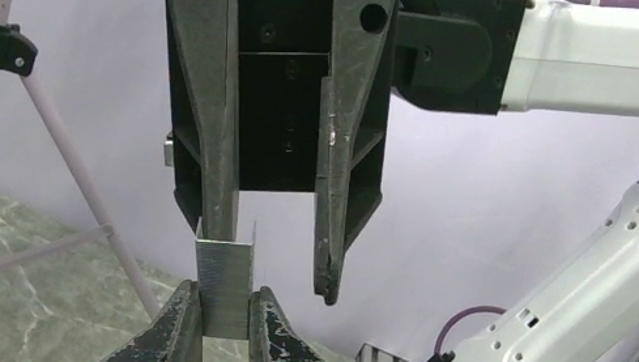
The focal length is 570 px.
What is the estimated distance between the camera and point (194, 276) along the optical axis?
73.3 centimetres

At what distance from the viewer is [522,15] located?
29.1 cm

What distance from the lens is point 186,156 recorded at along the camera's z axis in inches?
7.71

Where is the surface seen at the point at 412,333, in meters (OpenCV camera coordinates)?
(0.116, 0.196, 0.725)

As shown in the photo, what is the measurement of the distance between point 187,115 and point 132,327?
443 millimetres

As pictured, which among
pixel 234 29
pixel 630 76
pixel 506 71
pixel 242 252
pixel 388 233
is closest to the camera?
pixel 242 252

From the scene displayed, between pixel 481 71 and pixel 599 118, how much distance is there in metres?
0.426

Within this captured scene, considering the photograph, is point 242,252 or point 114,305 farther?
point 114,305

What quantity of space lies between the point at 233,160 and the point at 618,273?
333mm

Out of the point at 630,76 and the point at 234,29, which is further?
the point at 630,76

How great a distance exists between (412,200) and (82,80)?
1.426ft

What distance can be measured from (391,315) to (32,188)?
511 mm

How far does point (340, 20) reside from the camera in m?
0.163

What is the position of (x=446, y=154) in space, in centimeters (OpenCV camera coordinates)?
(14.2, -2.8, 67.2)

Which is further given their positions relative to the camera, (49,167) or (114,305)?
(49,167)

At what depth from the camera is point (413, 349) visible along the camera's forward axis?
730 mm

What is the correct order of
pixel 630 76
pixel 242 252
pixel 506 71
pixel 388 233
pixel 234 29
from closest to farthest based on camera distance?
1. pixel 242 252
2. pixel 234 29
3. pixel 506 71
4. pixel 630 76
5. pixel 388 233

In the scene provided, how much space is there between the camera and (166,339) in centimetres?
9.7

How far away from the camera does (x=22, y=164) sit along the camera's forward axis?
28.69 inches

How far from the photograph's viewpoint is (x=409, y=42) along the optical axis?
0.265m

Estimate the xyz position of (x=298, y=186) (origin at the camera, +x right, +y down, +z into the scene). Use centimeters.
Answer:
(-0.8, 0.2, 21.0)

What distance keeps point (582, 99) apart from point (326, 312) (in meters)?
0.474

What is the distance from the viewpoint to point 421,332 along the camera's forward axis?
0.724 metres
